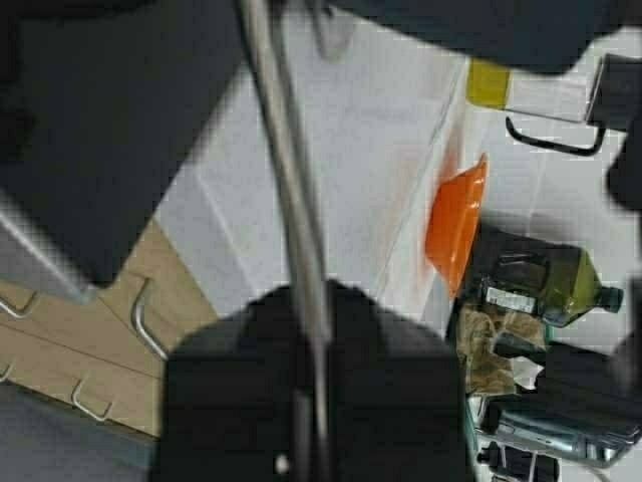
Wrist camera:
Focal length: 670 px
1. What's the depth to the green bottle located at x=562, y=286 (inches)? Roughly is fine.
About 43 inches from the camera.
2. Estimate the distance that separates point x=549, y=170 and point x=316, y=162. I need it in inches. Roughly is fine.
About 31 inches apart.
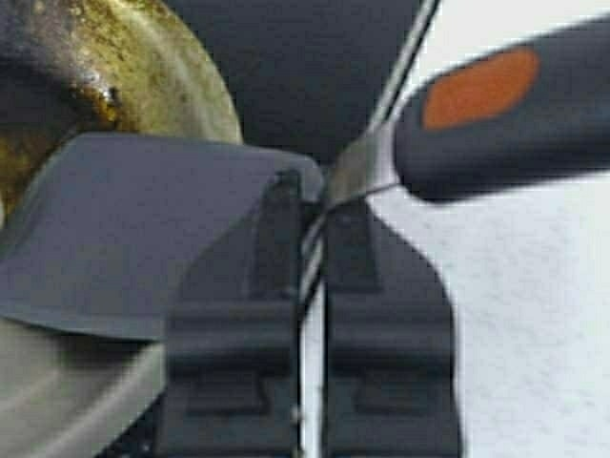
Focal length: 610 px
3. What's the depth to point x=533, y=429 (inches)? Roughly is fine.
About 8 inches from the camera.
4. Estimate the distance that separates point x=5, y=86 and point x=552, y=351. I need it in inches. Roughly is fine.
About 9 inches apart.
